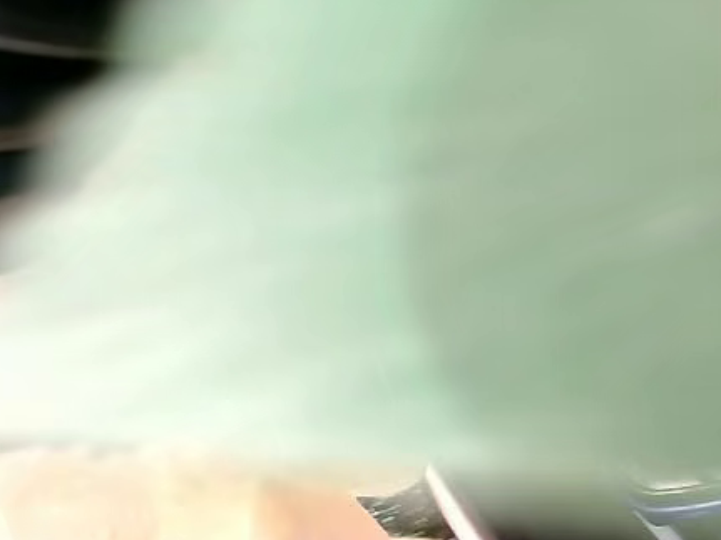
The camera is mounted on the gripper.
1. Using depth, how far is the spot at (141, 206) from the spot at (163, 443)?
1.6 inches.
2. Using depth, how far is the spot at (122, 119) from the spot at (158, 447)?
1.7 inches.
3. Using depth, how far is the spot at (119, 169) from the spot at (385, 52)?
1.8 inches.
4. Less than 1 inch from the camera: is that where the spot at (158, 447) is? Yes or no?
No.
5. distance from camera to the spot at (141, 206)?
3.4 inches.
6. Compare the depth of the spot at (122, 119) and the spot at (214, 186); which is closer to the camera?
The spot at (122, 119).
7. Who's farther from the camera here, the spot at (385, 52) or the spot at (163, 443)?
The spot at (385, 52).
